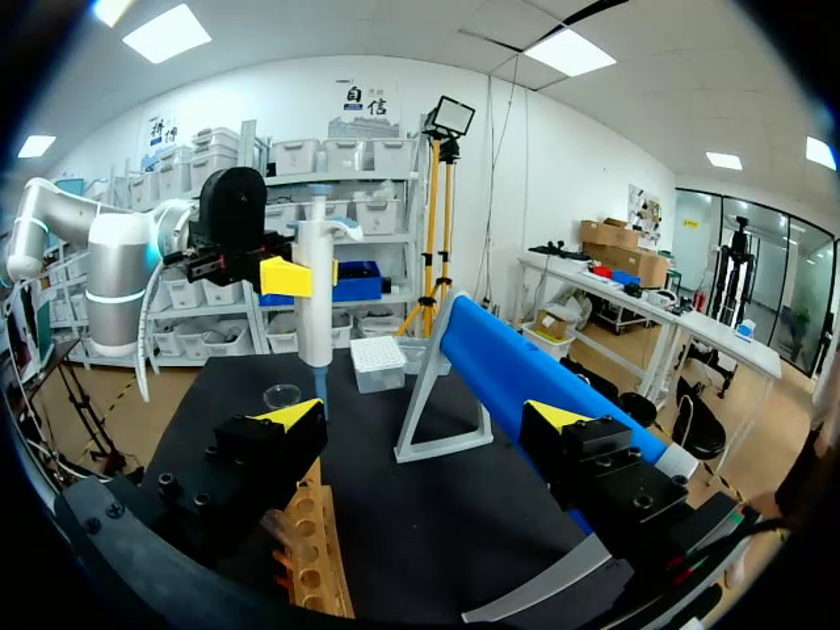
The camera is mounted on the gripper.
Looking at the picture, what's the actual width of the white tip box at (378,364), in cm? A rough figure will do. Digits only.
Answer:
11
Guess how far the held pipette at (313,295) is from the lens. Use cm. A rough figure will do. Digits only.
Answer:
19
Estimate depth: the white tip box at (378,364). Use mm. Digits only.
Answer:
550
